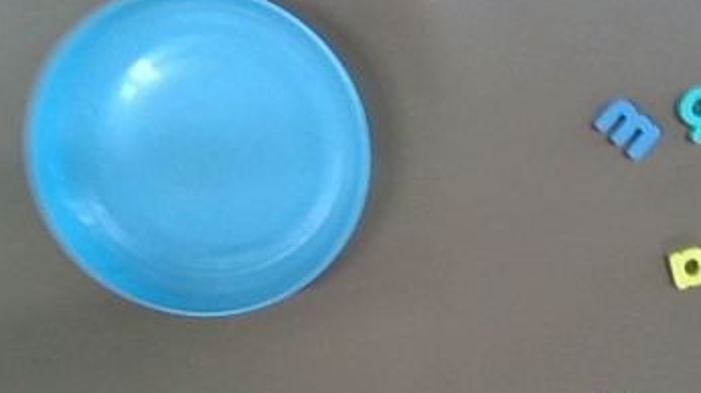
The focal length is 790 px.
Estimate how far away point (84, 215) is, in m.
0.474
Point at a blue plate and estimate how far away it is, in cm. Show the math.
Location: (199, 150)
Opposite edges: (27, 149), (369, 149)
Span in pixels = 369 - 27 = 342 px
True span ≈ 19.9 cm
Depth = focal length * true span / span in pixels = 790 * 19.9 / 342 = 46.0 cm
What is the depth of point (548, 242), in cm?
49.8
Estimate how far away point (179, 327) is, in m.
0.502
